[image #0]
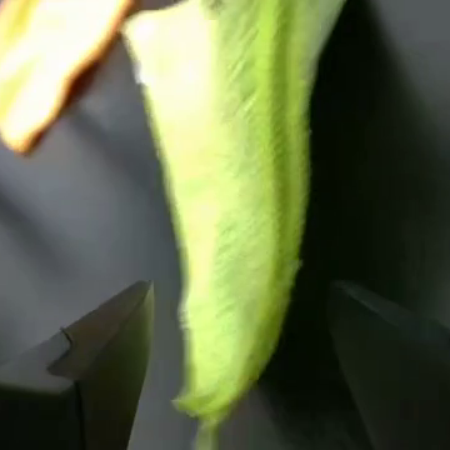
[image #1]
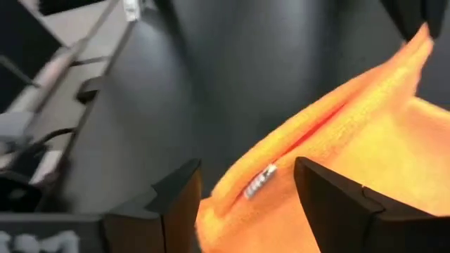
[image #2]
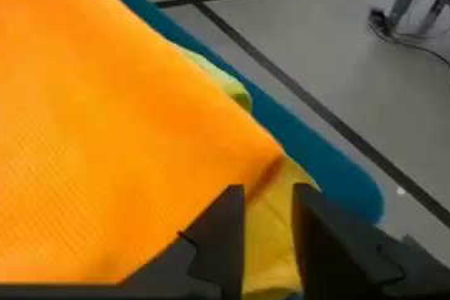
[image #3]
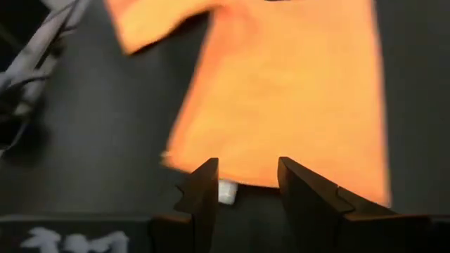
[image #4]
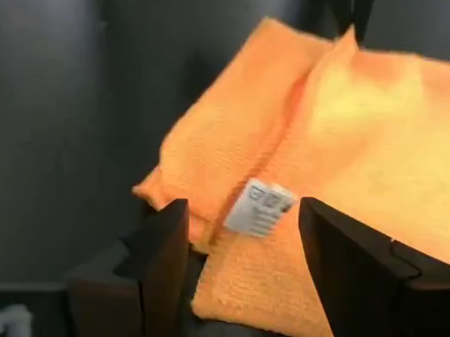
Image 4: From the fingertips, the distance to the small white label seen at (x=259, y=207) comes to two centimetres.
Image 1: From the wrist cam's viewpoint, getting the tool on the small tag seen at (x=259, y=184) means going down.
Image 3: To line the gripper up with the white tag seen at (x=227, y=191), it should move one centimetre to the left and five centimetres down.
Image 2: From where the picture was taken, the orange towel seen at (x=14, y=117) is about sixteen centimetres away.
